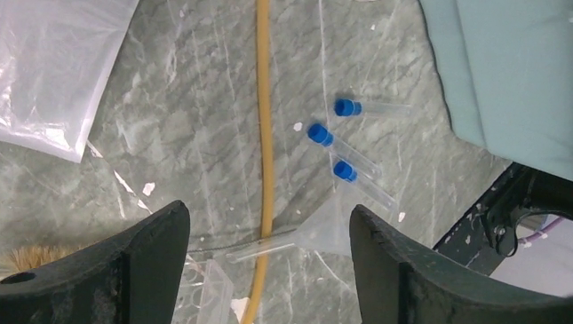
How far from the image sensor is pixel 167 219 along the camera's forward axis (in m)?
0.12

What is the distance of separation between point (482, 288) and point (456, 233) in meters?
0.40

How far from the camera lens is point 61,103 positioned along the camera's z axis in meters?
0.19

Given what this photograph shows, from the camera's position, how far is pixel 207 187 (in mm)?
256

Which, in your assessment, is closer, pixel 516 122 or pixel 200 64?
pixel 200 64

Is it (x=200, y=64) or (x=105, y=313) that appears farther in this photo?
(x=200, y=64)

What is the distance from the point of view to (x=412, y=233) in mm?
391

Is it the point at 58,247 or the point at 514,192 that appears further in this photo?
the point at 514,192

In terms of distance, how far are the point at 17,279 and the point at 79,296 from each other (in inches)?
0.65

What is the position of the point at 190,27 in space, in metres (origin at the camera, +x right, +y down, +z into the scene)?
(-0.056, -0.079, 0.223)

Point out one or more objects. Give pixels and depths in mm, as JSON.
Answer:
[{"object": "teal tub", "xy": [521, 56], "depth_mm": 250}, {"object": "tan rubber tube", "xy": [266, 82], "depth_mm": 256}]

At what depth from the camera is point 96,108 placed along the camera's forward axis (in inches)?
8.01

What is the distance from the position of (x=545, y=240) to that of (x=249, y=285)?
49.7cm

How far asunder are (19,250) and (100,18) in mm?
127

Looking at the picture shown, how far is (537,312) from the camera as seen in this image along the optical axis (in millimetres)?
43

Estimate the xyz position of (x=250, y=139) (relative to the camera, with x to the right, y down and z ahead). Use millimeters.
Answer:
(-25, -15, 264)

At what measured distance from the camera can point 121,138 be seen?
0.719 ft

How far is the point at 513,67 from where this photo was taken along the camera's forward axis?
262 millimetres
